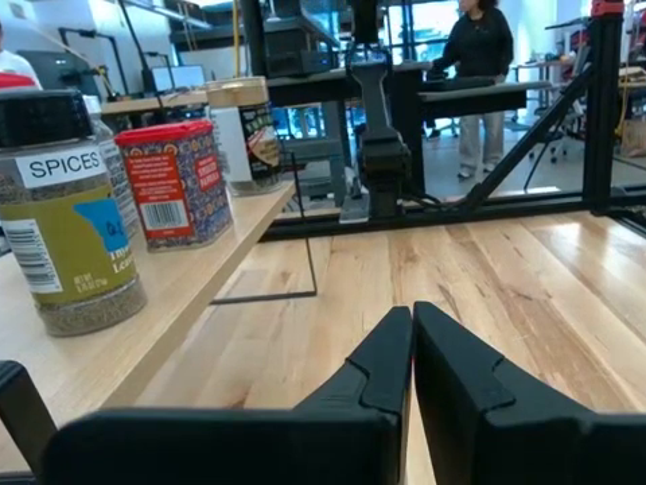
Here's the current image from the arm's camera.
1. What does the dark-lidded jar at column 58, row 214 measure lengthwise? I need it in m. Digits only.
0.110
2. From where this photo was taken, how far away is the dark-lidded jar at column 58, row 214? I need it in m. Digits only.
0.192
